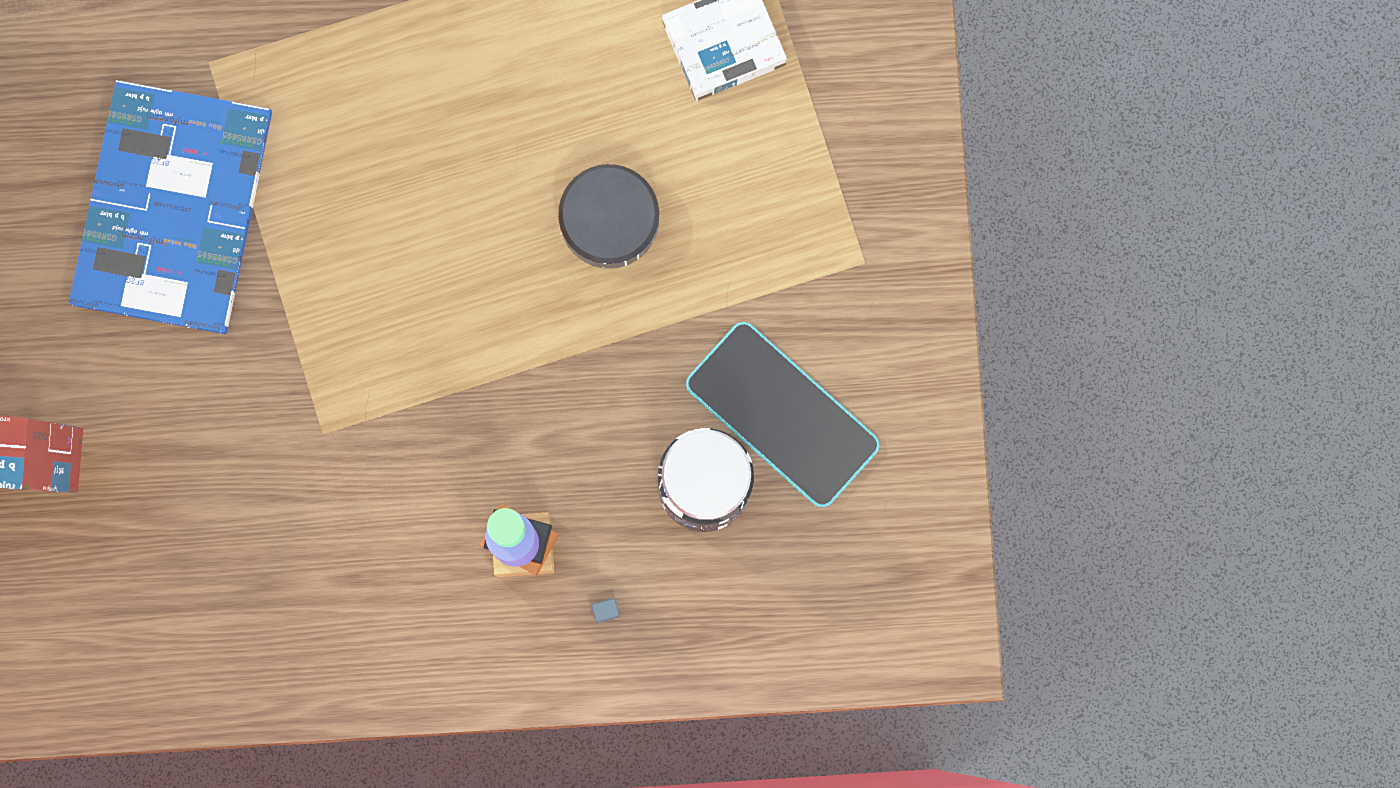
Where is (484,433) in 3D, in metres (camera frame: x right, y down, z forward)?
(-0.182, 0.033, 2.488)

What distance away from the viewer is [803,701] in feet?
8.091

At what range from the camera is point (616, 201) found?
2474mm

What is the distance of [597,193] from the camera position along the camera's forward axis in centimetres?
247.4

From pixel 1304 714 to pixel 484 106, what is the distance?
4.248 feet

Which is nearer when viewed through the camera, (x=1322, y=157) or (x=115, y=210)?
(x=115, y=210)

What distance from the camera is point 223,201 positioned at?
8.175 ft

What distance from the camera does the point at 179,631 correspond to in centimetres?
246.6

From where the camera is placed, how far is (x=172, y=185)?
249.3 centimetres

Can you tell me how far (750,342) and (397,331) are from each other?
29.9 cm

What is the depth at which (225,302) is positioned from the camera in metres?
2.482

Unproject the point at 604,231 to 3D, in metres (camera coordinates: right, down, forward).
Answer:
(-0.080, -0.136, 2.471)

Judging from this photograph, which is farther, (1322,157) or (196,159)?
(1322,157)

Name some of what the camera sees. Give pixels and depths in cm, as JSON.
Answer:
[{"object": "phone", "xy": [782, 414], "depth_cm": 248.4}, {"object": "jar", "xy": [705, 479], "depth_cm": 236.3}]

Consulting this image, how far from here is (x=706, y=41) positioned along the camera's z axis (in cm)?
249.6

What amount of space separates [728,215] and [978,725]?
96.6 centimetres

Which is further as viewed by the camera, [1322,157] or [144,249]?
[1322,157]

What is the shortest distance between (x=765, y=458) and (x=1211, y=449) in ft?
3.208
